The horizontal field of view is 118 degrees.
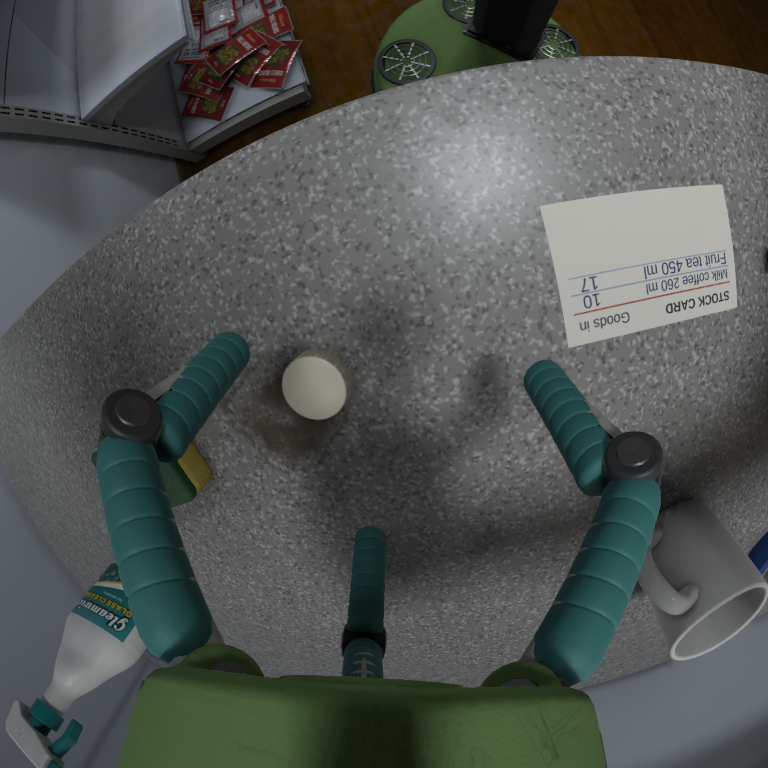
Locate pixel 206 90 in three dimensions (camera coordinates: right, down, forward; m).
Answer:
(-0.527, -0.872, 0.775)

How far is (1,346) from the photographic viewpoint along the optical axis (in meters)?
0.254

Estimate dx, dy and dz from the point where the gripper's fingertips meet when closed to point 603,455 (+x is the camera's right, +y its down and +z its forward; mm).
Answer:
(49, -2, -58)

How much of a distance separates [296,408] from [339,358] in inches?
1.42

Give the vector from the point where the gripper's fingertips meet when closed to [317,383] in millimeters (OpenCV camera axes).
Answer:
(-34, -18, 63)

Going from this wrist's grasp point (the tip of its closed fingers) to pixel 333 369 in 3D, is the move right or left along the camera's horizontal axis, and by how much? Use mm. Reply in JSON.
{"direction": "left", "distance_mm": 25}

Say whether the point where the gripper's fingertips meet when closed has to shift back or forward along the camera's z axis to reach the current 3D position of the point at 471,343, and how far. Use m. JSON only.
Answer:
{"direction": "forward", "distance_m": 0.062}

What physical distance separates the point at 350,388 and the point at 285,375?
36 mm

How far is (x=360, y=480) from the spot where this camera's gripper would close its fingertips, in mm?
113

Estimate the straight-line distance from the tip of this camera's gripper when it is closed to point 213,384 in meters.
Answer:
0.061

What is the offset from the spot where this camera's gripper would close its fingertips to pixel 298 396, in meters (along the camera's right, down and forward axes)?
(-0.045, -0.011, 0.067)

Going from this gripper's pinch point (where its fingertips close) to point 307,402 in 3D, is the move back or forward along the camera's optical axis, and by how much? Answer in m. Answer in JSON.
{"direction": "forward", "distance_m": 0.067}

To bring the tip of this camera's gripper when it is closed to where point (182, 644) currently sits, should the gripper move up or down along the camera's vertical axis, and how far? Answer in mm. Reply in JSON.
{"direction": "down", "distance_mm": 22}

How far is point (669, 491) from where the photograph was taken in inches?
8.04

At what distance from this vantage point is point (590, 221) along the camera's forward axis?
0.516ft

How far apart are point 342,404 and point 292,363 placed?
3.4cm

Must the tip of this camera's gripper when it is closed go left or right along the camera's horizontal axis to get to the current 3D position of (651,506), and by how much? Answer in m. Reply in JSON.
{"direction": "right", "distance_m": 0.054}

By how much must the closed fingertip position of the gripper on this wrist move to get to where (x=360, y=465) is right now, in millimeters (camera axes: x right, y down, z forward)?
(-14, 33, 99)

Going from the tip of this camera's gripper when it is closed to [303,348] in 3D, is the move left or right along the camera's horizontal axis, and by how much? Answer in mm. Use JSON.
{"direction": "left", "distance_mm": 44}

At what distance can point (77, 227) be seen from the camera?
577mm
